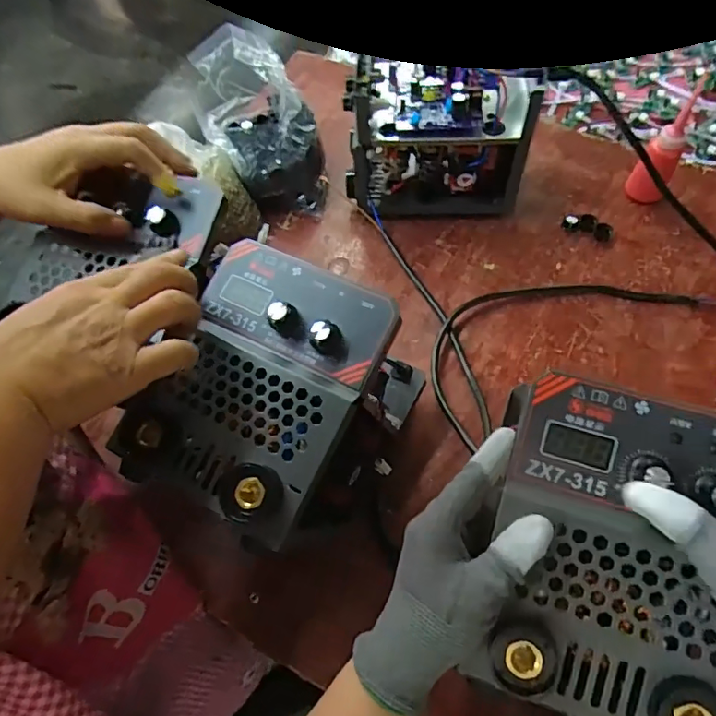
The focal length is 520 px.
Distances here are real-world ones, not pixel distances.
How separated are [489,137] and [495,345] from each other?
24.5 cm

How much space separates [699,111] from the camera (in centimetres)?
89.9

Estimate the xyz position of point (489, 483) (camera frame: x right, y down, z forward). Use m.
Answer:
(0.079, 0.076, 0.317)

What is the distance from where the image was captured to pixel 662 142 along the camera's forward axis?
659 mm

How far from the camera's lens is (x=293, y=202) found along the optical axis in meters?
0.749

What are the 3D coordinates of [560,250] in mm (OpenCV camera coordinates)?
(267, -142, 692)

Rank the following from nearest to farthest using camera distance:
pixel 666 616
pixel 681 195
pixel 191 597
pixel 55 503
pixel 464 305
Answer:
pixel 666 616 < pixel 55 503 < pixel 191 597 < pixel 464 305 < pixel 681 195

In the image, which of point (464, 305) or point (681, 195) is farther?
point (681, 195)

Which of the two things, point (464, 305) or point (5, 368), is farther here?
point (464, 305)

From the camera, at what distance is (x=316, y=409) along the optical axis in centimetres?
35.8

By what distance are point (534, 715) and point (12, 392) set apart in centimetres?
46.4

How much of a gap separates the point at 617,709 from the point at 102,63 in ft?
4.570

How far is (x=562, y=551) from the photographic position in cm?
30.5

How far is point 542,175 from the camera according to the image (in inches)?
29.63

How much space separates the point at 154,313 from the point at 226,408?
8.6 cm

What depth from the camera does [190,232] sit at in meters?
0.447

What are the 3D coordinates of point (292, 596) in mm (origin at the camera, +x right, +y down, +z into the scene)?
(-64, 235, 517)

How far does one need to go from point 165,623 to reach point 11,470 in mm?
279

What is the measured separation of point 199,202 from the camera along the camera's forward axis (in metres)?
0.451

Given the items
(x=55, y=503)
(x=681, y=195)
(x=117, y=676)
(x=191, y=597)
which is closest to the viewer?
(x=55, y=503)

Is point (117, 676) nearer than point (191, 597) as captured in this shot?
Yes

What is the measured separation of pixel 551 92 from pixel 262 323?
85.6 centimetres

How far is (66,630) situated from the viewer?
383mm
